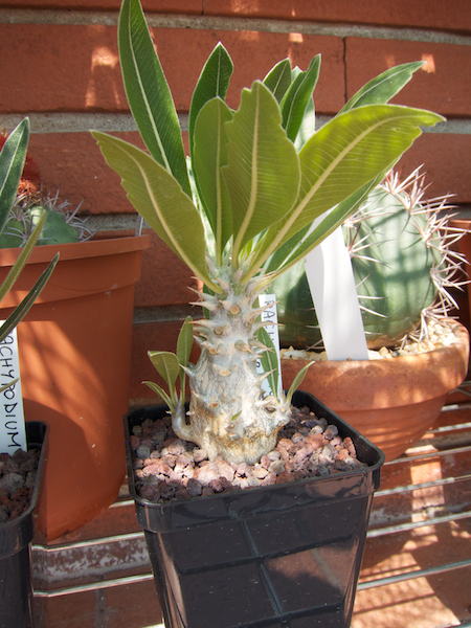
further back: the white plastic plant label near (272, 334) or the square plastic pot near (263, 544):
white plastic plant label
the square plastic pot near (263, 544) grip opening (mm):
89
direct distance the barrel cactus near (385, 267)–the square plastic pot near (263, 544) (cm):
18
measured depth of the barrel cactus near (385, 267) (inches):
14
